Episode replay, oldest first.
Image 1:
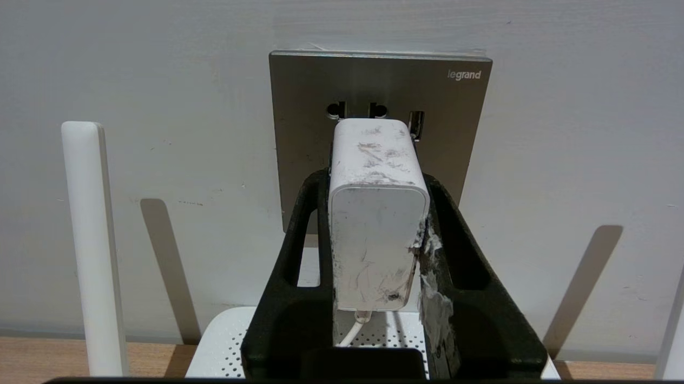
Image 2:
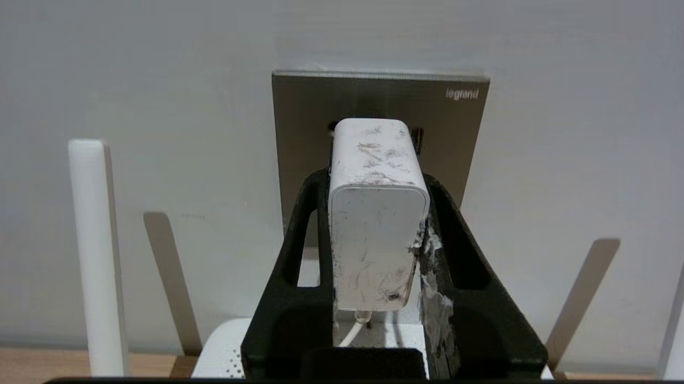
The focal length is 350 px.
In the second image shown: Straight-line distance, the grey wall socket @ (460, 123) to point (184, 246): 163 millimeters.
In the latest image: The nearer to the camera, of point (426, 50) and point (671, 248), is point (426, 50).
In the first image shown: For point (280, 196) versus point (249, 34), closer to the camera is point (249, 34).
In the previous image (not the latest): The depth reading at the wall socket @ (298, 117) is 156 millimeters.
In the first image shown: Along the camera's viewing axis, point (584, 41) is 148 millimeters out.
